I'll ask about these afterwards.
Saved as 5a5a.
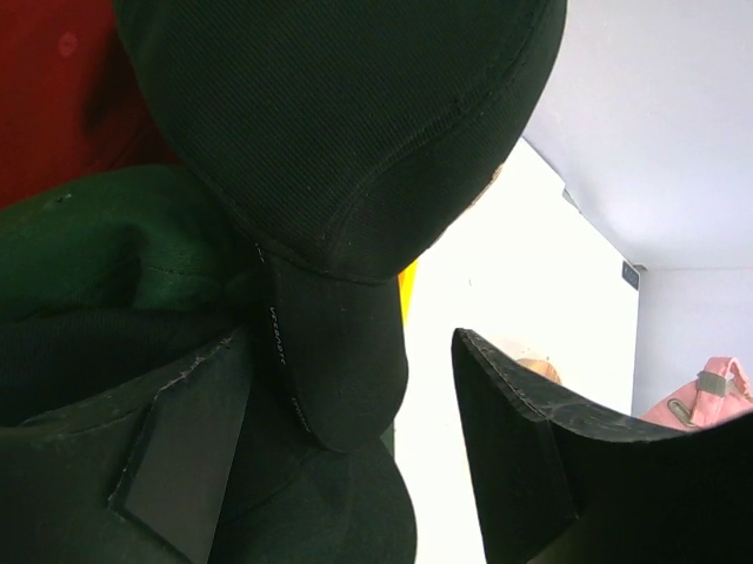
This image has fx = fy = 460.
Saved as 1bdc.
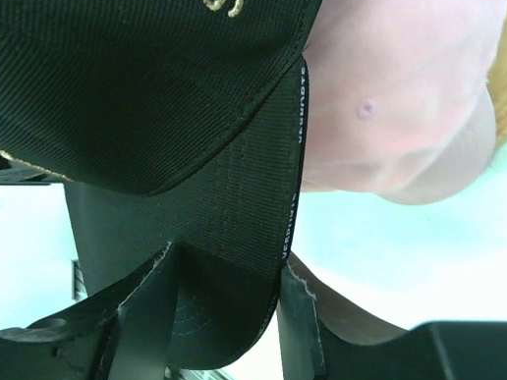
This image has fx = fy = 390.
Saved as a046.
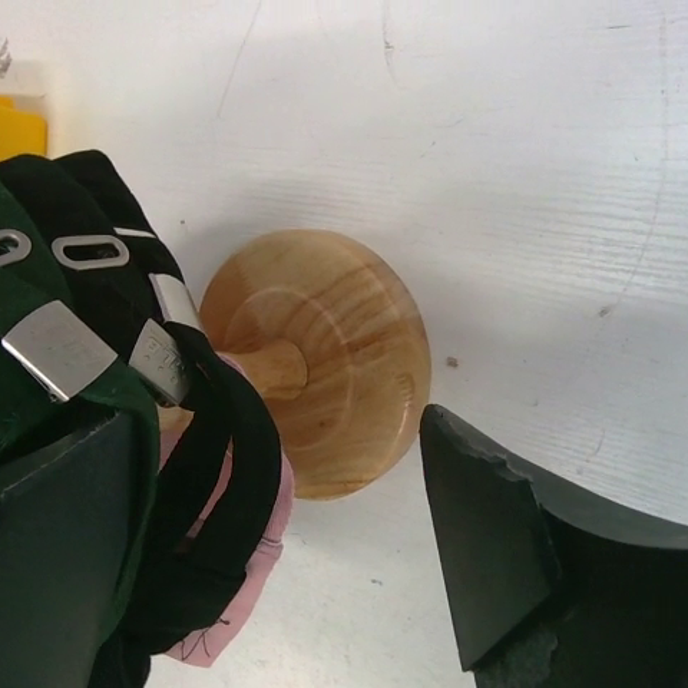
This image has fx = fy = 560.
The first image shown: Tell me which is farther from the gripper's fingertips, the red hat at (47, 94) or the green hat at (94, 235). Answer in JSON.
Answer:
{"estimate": "red hat"}
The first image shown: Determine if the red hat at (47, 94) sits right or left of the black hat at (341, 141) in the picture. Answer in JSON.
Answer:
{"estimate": "left"}
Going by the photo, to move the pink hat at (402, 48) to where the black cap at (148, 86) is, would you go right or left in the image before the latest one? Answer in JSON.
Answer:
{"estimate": "left"}
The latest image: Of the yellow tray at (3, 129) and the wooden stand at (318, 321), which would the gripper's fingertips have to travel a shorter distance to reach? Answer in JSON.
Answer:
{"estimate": "wooden stand"}
